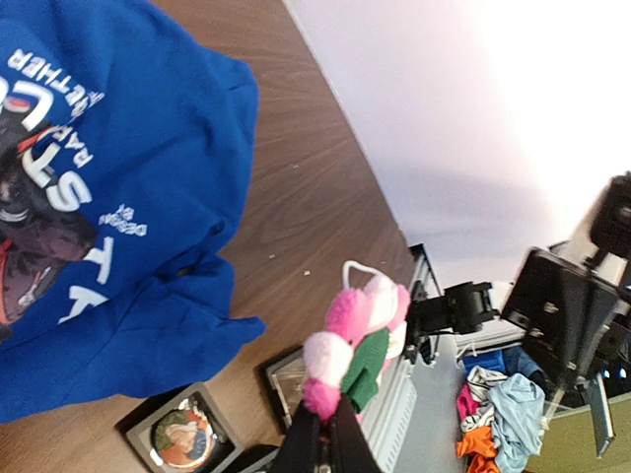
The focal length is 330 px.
Compute the depth of the spot at (366, 223) in camera coordinates.
A) 104.7 cm
B) 55.5 cm
=> B
Compute the depth of the spot at (385, 354) in camera coordinates.
A) 20.8 cm
B) 5.9 cm
C) 11.1 cm
=> C
Compute the depth of the spot at (113, 241) in camera coordinates.
A) 47.9 cm
B) 10.7 cm
C) 29.0 cm
D) 17.6 cm
=> D
Compute the depth of the spot at (69, 279) in camera coordinates.
A) 9.5 cm
B) 21.8 cm
C) 14.4 cm
=> C
Compute the depth of the spot at (520, 138) in camera coordinates.
A) 58.3 cm
B) 103.7 cm
=> A
Compute the depth of the spot at (101, 89) in camera coordinates.
A) 9.5 cm
B) 17.8 cm
=> B
Give me the range from the camera to the spot at (344, 334).
A) 19.0 cm
B) 9.3 cm
=> B
need distance the spot at (366, 223) to the spot at (69, 279)
A) 97.2 cm
B) 46.5 cm
=> B
